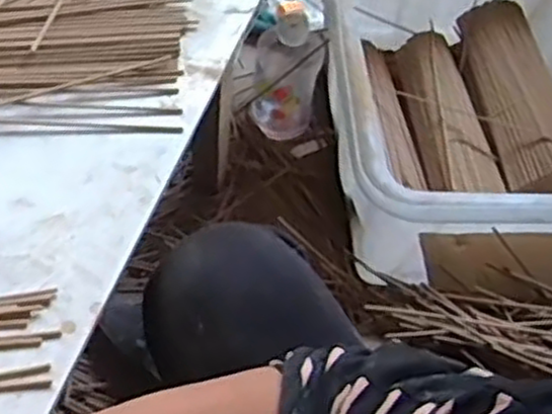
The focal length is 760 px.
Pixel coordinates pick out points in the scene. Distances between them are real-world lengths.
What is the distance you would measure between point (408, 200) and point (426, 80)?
0.43 meters

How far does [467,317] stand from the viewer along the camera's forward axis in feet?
2.46

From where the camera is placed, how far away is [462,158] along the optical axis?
42.04 inches

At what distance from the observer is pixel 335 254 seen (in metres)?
1.04

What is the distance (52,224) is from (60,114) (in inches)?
3.96

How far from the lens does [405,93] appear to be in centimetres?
113.4

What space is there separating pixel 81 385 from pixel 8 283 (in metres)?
0.43

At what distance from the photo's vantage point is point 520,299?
0.78 m

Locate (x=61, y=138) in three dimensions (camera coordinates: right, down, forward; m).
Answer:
(-0.172, -0.055, 0.586)

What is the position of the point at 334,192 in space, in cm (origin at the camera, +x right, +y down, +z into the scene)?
(7.9, -2.1, 108.8)

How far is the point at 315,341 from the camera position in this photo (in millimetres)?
505

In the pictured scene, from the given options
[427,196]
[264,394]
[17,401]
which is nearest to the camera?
[264,394]

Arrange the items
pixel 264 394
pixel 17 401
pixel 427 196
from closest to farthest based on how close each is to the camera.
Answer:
1. pixel 264 394
2. pixel 17 401
3. pixel 427 196

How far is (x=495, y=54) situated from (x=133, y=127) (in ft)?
2.21

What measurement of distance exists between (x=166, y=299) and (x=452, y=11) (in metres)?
0.84

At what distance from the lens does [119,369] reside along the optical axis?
0.92 meters

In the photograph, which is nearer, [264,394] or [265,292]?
[264,394]

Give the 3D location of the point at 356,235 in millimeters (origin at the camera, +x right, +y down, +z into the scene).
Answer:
(103, 37, 1032)

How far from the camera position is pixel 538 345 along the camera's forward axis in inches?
29.00

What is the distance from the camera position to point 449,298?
76.2 cm

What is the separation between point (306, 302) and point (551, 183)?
60.8 cm
